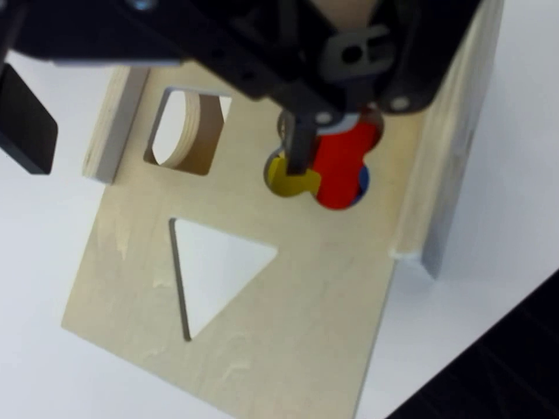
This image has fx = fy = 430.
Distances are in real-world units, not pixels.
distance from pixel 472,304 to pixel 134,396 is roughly 0.24 m
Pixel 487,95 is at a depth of 0.26 m.
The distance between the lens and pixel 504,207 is 0.24 m.
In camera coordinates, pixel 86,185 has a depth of 0.37 m.
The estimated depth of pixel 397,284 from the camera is 0.26 m.
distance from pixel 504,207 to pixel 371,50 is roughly 0.17 m
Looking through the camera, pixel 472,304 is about 0.24 m away.
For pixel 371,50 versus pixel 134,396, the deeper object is pixel 134,396.
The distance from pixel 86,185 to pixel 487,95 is 0.32 m.
